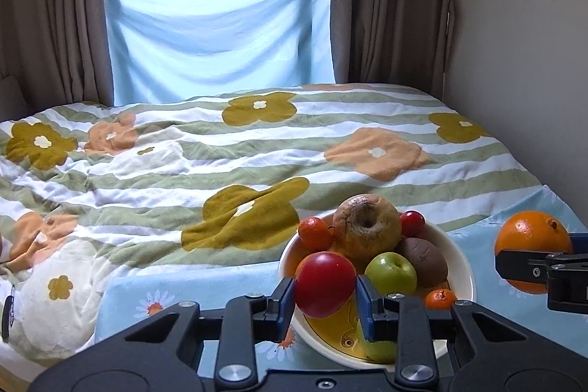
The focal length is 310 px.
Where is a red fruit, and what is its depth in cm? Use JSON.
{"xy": [325, 284], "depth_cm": 13.8}
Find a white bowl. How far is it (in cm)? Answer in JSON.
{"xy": [463, 258], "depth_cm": 30.5}
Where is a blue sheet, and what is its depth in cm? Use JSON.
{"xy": [219, 30], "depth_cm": 118.6}
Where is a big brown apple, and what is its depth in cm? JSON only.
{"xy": [366, 225], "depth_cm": 30.4}
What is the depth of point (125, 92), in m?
1.22
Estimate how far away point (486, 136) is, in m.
0.91
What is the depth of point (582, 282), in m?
0.09
